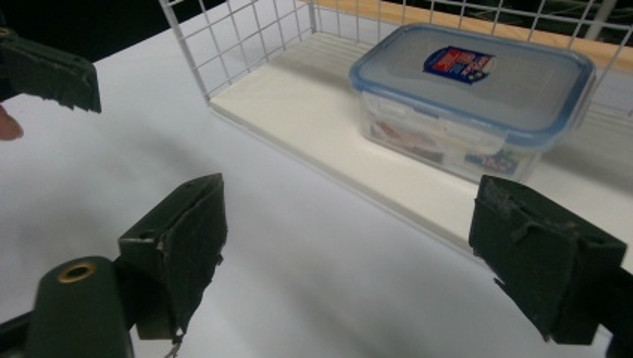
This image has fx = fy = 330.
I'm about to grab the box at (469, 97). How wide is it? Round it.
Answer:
Something like 12 cm.
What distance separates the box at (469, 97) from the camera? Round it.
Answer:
Roughly 18 cm from the viewpoint.
